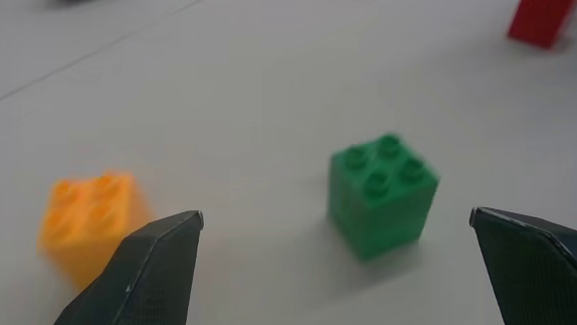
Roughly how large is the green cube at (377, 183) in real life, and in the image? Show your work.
Real size ≈ 4.5 cm
Opposite edges: (361, 142), (403, 246)
Size in the image = √((403 - 361)² + (246 - 142)²) = 112 px
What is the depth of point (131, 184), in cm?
15.1
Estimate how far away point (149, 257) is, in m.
0.068
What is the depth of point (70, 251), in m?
0.133
